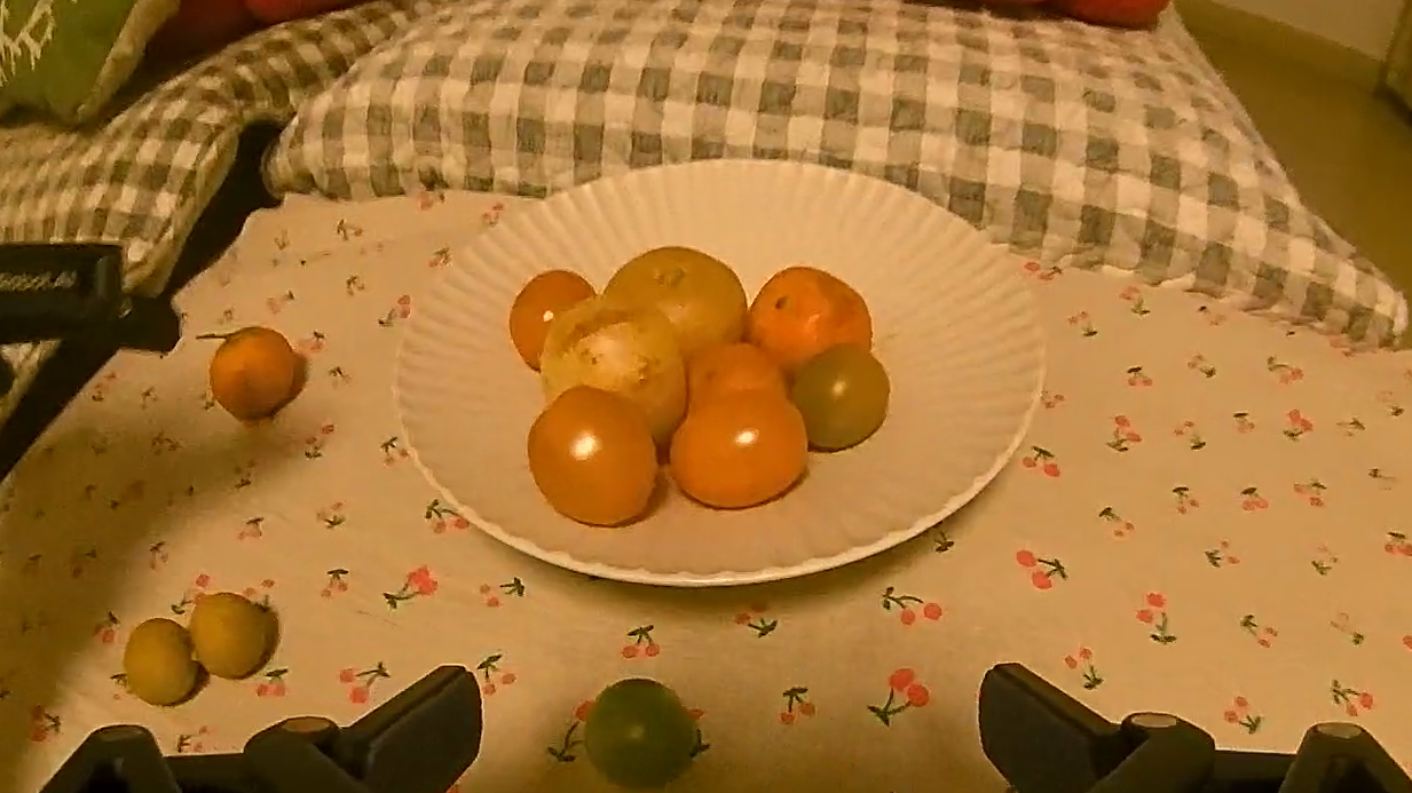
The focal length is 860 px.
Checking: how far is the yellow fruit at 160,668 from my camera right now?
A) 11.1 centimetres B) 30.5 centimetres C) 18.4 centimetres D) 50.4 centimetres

C

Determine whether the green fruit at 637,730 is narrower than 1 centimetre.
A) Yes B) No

B

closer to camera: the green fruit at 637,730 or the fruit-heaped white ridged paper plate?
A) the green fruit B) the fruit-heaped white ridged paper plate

A

